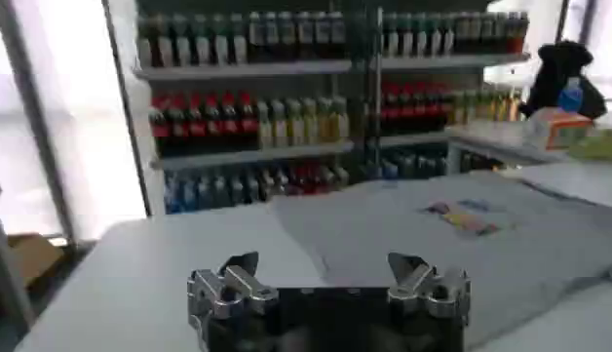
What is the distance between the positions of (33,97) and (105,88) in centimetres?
36.3

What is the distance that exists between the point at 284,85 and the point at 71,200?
4.609ft

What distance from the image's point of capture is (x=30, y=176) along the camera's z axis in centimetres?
180.7

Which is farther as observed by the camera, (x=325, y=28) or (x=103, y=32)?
(x=103, y=32)

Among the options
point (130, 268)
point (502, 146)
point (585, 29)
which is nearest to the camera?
point (130, 268)

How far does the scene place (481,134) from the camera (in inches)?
51.15

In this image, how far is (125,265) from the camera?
49.3 centimetres

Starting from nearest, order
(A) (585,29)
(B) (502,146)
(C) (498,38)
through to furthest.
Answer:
(B) (502,146) → (C) (498,38) → (A) (585,29)

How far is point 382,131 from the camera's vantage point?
1.557m

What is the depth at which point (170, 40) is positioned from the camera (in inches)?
49.78

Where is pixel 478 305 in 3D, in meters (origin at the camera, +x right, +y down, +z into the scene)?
(0.204, 0.153, 0.376)

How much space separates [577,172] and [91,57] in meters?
2.119

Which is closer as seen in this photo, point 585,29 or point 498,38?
point 498,38

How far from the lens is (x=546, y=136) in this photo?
104.0 centimetres

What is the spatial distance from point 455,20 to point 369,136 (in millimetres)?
714

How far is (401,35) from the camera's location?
1.493 metres

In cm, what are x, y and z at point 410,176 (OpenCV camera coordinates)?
(53.3, 0.0, 163.6)

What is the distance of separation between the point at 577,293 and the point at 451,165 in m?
1.150

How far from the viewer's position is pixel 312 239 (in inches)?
21.58

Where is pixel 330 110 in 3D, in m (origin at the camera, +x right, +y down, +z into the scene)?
(0.114, -0.298, 1.476)

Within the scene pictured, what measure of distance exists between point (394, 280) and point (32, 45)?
2.092 m

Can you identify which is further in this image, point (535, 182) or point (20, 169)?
point (20, 169)

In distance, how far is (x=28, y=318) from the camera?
3.252 ft
